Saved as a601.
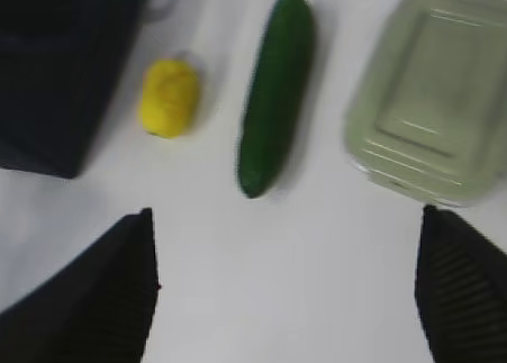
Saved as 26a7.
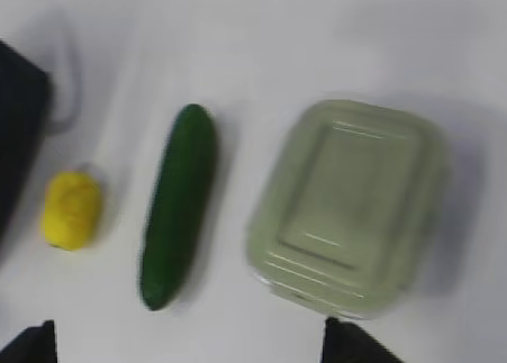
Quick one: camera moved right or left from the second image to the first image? Left.
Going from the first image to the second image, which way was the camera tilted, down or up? Up.
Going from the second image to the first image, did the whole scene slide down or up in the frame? Up.
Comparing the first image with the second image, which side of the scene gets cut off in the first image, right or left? Right.
